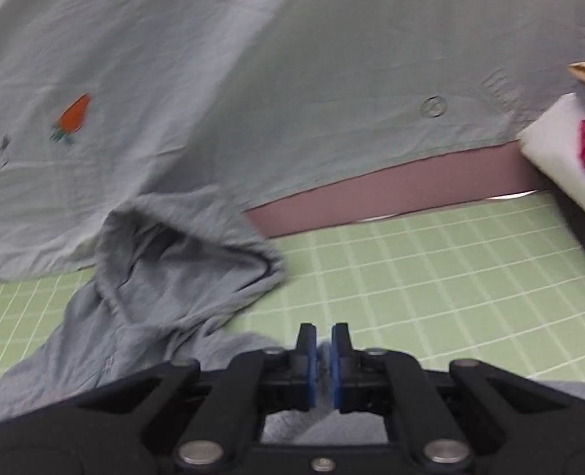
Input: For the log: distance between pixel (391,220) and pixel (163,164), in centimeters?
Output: 28.4 cm
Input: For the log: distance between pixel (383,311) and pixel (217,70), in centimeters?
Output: 29.4 cm
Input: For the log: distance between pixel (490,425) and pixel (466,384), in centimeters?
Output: 1.4 cm
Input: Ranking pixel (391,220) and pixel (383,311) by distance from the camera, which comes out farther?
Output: Pixel (391,220)
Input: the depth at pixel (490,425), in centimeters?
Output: 6.2 cm
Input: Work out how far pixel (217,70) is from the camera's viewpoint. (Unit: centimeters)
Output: 40.6 cm
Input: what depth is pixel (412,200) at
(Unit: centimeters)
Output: 51.9 cm
